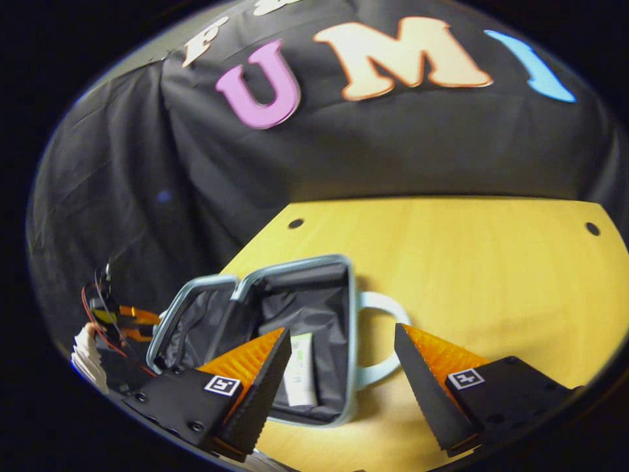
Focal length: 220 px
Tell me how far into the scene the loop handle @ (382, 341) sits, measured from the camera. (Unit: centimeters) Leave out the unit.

25.7

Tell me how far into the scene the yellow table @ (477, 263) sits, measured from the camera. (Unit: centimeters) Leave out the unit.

28.5

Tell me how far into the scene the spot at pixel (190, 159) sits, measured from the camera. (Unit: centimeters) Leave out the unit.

74.2

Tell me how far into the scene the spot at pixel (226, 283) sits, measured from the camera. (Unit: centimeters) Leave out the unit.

39.5

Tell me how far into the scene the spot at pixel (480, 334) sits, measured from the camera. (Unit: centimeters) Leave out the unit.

19.1

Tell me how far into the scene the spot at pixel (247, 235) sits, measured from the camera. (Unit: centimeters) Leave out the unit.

92.8

